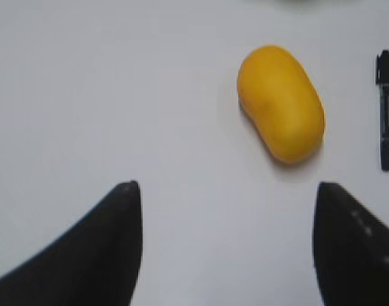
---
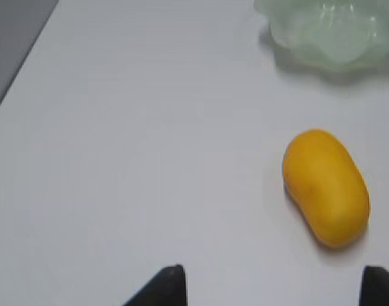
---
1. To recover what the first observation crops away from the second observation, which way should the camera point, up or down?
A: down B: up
B: up
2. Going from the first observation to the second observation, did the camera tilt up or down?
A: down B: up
B: up
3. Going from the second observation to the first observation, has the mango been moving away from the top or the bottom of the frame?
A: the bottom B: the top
A: the bottom
